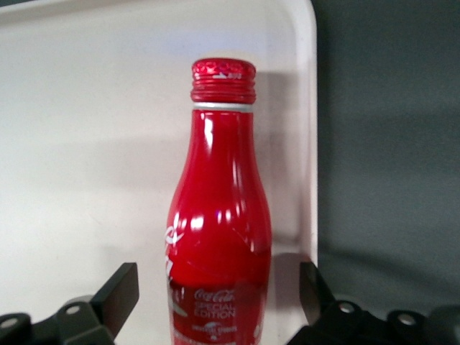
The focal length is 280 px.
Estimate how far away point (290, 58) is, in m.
0.145
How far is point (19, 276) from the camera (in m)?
0.219
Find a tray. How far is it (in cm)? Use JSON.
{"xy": [96, 103], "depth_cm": 17.5}
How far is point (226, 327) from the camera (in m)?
0.131
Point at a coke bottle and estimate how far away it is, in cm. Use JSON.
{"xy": [219, 230], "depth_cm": 12.4}
